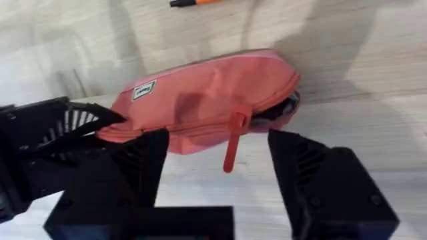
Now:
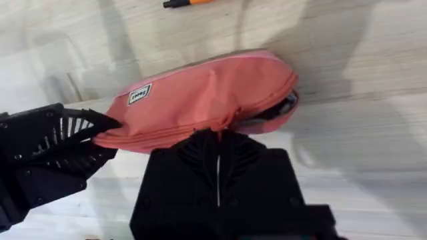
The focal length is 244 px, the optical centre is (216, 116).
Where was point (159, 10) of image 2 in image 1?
[165, 9]
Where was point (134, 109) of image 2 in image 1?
[138, 104]
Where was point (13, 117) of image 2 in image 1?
[21, 109]
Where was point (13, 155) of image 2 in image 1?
[19, 145]
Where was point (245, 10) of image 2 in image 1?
[250, 10]
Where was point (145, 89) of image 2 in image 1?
[150, 85]
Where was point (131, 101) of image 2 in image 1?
[135, 96]
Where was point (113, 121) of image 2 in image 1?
[117, 115]
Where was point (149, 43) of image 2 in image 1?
[154, 41]
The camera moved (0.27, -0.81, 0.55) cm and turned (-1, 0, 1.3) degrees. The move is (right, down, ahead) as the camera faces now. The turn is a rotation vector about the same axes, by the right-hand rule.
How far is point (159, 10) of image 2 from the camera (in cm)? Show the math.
In image 1: (165, 9)
Lens distortion: small
With the camera's turn undone = (165, 9) rotated by (1, 0, -1.3) degrees = (162, 5)
Shift in y = 5 - 10 = -5 px, too small to triangulate
Depth by eye ≈ 28.4 cm
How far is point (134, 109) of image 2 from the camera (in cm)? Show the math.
In image 1: (138, 104)
Lens distortion: small
With the camera's turn undone = (138, 104) rotated by (1, 0, -1.3) degrees = (138, 102)
Shift in y = 102 - 109 = -7 px, too small to triangulate
Depth by eye ≈ 27.0 cm
